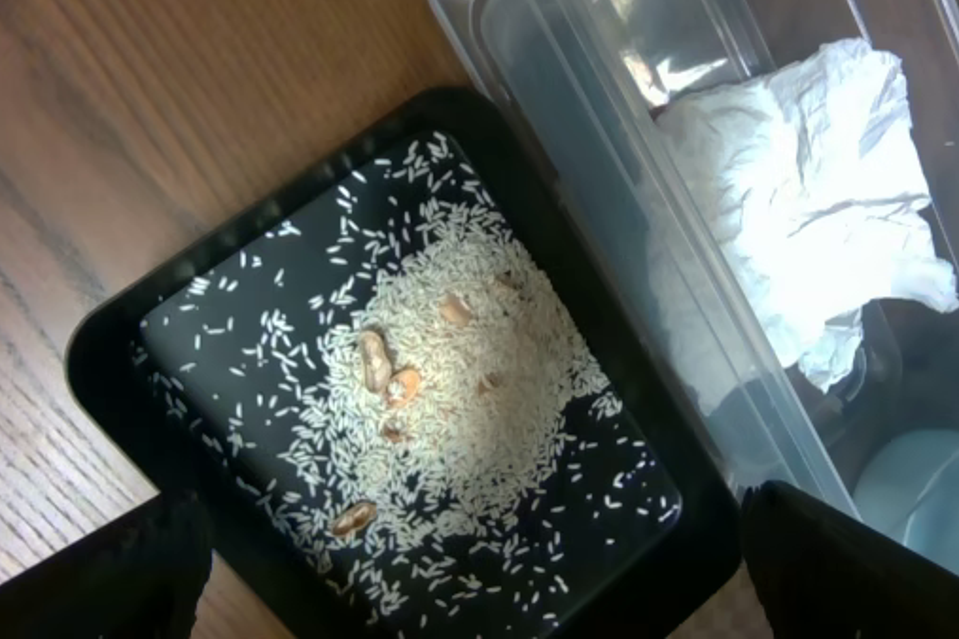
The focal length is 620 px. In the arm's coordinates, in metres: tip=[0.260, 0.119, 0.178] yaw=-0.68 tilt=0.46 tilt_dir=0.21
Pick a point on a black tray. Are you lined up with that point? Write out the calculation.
Black tray: at (670, 573)
Going straight down, the gripper lands at: (343, 335)
Gap right in the picture ≈ 0.168 m
Gap up in the picture ≈ -0.133 m
Picture right, in the arm's axes = (cos(yaw), sin(yaw)) = (cos(-0.68), sin(-0.68)) = (0.778, -0.629)
Picture up, in the arm's axes = (-sin(yaw), cos(yaw)) = (0.629, 0.778)
Move = gap right × picture right + gap up × picture up = 0.168 × (0.778, -0.629) + (-0.133) × (0.629, 0.778) = (0.047, -0.209) m
New position = tip + move = (0.260, 0.119) + (0.047, -0.209) = (0.307, -0.090) m
Length of the move = √(0.047² + (-0.209)²) = 0.214 m
Lined up (within 0.02 m)? 0.214 ≥ 0.02, so no
